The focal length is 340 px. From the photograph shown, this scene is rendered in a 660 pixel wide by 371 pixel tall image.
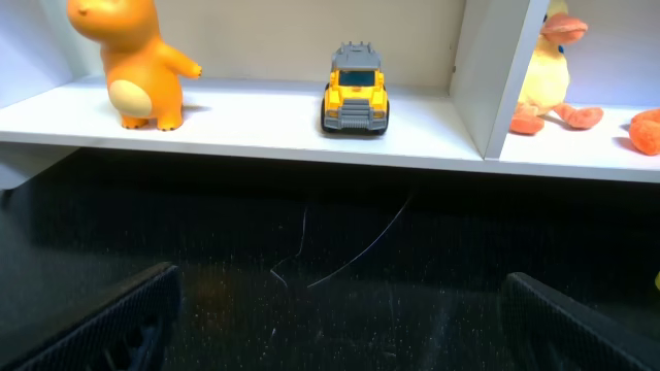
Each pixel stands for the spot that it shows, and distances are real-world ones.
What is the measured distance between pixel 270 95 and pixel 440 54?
0.219m

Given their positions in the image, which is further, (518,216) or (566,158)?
(518,216)

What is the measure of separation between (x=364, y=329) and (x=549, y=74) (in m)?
0.294

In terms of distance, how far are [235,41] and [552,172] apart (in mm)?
397

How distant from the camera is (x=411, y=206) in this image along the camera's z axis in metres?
0.379

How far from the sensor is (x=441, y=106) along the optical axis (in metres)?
0.383

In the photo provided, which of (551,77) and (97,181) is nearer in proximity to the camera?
(551,77)

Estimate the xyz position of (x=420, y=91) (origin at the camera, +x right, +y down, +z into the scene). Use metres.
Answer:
(0.125, -0.122, 0.426)

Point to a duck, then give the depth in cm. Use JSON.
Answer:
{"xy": [553, 71], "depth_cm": 32.0}

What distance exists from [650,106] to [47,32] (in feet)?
2.476

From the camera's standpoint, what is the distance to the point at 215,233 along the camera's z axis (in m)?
0.343

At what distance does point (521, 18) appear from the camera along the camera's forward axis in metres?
0.231

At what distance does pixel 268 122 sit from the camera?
1.141 ft

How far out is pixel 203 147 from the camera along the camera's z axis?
31.3cm

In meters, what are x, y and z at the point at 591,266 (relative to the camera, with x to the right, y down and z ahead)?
(0.245, 0.073, 0.302)

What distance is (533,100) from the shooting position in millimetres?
329

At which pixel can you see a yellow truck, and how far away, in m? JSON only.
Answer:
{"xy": [355, 92], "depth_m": 0.290}

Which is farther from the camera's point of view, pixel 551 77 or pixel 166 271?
pixel 551 77

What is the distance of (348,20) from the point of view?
410mm
